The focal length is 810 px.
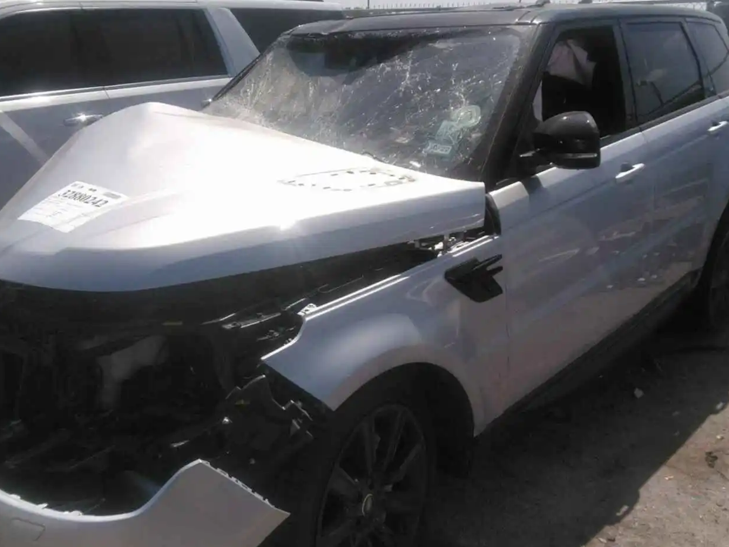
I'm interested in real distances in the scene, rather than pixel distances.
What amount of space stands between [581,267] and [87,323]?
1.93 metres

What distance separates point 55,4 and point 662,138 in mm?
3785

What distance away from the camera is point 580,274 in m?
3.19

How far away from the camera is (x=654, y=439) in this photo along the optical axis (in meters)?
3.76

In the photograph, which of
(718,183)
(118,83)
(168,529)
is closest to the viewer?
(168,529)

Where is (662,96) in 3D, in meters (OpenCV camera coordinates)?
(1.44, -0.86, 3.94)

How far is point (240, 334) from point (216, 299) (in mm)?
125

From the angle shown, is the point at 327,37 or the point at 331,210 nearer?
the point at 331,210

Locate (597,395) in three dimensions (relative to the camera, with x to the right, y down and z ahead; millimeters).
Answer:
(1191, 626, 4183)

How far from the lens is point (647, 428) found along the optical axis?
12.7 feet

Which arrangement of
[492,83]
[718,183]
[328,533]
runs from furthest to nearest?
[718,183] → [492,83] → [328,533]

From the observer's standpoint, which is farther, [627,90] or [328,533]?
[627,90]

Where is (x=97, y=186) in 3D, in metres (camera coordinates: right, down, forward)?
(-0.83, -0.27, 2.50)

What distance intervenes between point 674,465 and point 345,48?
2.31m

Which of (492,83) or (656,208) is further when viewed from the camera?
(656,208)

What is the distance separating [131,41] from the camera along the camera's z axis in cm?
547

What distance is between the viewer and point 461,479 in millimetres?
3094

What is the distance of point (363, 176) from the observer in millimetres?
2653

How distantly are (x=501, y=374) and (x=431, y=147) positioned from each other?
837mm

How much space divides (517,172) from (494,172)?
120 mm

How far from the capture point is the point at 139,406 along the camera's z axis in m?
2.14

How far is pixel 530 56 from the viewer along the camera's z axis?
9.96 ft

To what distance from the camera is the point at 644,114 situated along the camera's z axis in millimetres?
3751
